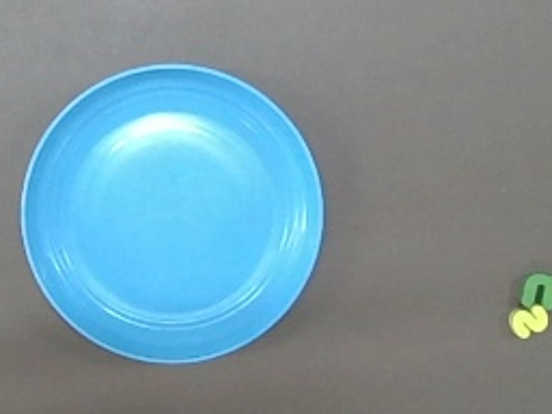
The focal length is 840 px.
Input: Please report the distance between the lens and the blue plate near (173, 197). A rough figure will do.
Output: 0.57 m.
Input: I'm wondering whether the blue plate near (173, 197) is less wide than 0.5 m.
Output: Yes.
